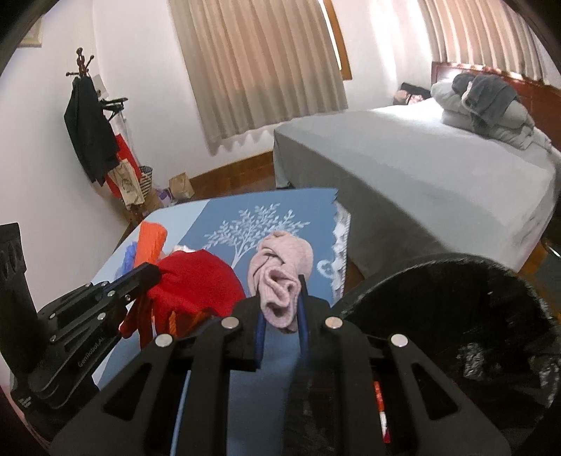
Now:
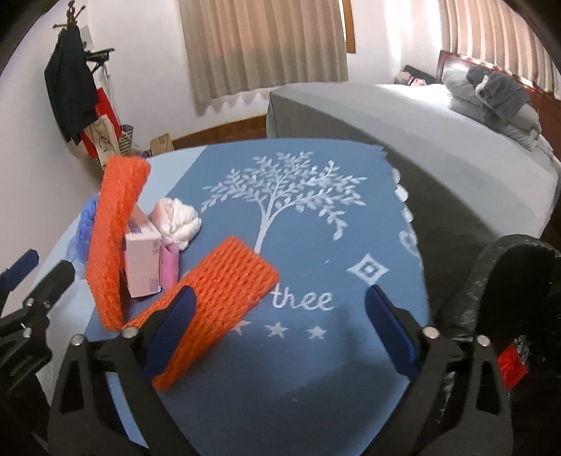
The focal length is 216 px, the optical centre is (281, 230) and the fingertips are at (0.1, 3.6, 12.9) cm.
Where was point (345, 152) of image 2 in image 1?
[304, 200]
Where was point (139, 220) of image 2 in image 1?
[162, 260]
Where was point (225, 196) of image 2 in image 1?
[216, 242]
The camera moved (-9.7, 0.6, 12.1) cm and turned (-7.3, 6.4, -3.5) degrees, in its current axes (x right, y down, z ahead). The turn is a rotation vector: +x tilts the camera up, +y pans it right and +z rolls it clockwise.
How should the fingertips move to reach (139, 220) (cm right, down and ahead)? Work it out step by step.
Match in image 1: (162, 260)
Lens distortion: too large to triangulate
Estimated depth ≈ 15.5 cm
Right of the camera ≈ -12.2 cm
Down from the camera ≈ -0.9 cm
Offset = (right, down, depth) - fingertips = (-12.2, -0.9, 15.5) - (0.1, 3.6, 12.9) = (-12.3, -4.5, 2.6) cm
Is that point where the fingertips would close? no
